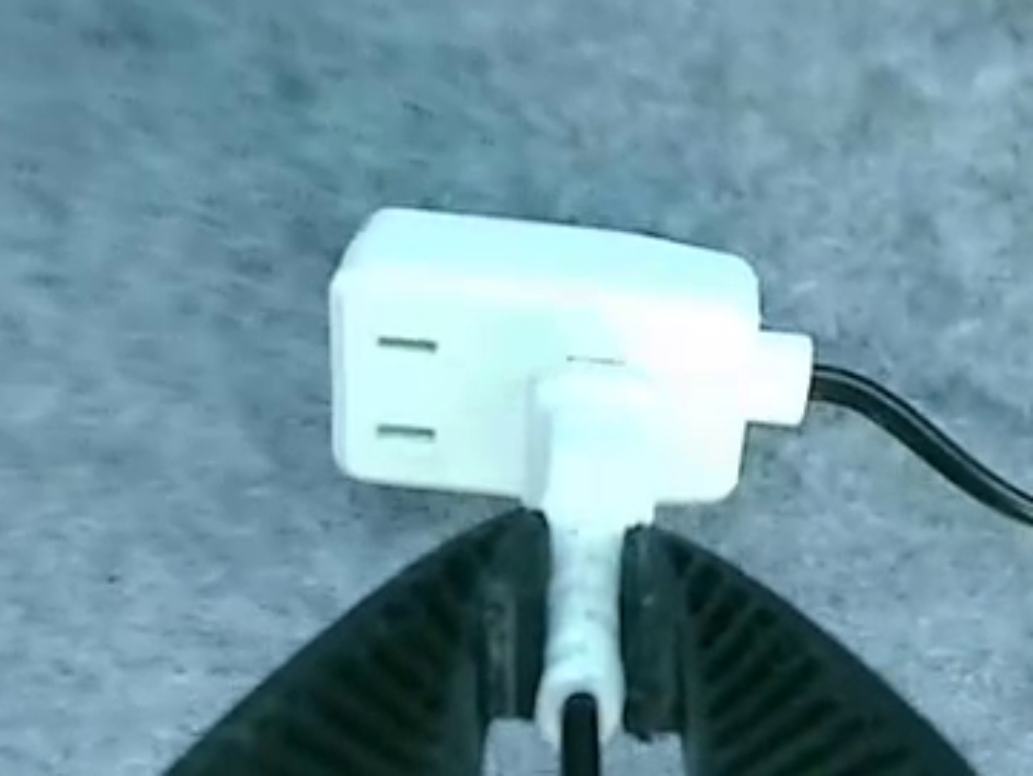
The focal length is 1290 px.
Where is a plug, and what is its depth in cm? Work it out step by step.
Position in the image: (579, 373)
Edges: (330, 311), (656, 506)
Size in the image = sqrt((656 - 330)^2 + (506 - 311)^2) = 380 px
True size ≈ 4.5 cm
Depth = focal length * true size / size in the image = 1290 * 4.5 / 380 = 15.3 cm
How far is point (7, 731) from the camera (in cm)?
19.5
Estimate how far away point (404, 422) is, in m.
0.15
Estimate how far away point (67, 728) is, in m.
0.20
